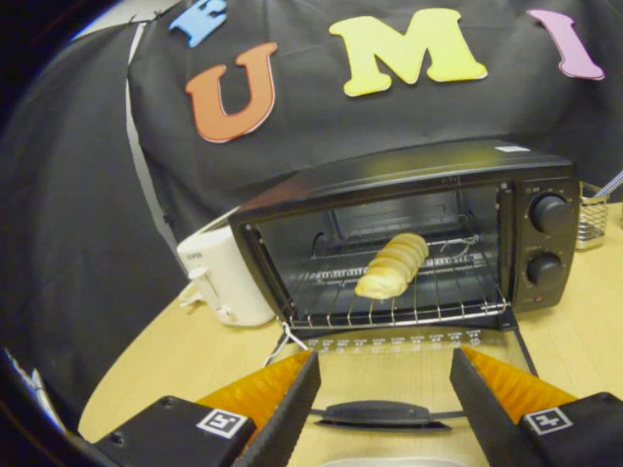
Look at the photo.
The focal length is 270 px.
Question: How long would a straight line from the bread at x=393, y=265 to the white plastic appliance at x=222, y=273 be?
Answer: Approx. 20.7 centimeters

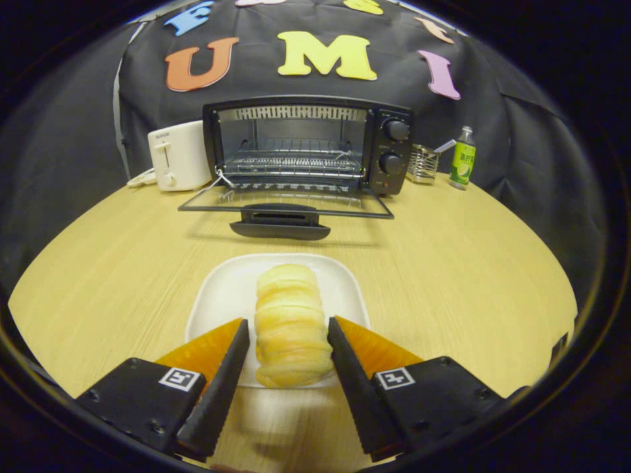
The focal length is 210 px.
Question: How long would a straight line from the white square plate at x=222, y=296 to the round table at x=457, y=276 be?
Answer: Approx. 25.5 centimeters

